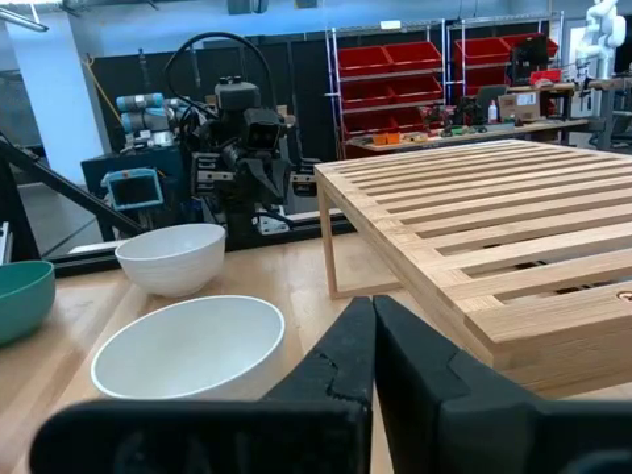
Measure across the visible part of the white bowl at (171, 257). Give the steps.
Actual size ≈ 12.6 cm
Edge pixels: (126, 271), (224, 252)
Size in pixels = √((224 - 126)² + (271 - 252)²) = 100 px
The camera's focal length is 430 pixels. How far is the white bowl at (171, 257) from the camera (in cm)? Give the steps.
Distance = focal length × actual size / size in pixels = 430 × 12.6 / 100 = 54.2 cm
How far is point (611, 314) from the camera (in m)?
0.137
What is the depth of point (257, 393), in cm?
30.0
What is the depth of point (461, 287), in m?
0.166
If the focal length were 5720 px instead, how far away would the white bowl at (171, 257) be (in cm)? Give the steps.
Distance = focal length × actual size / size in pixels = 5720 × 12.6 / 100 = 720.7 cm
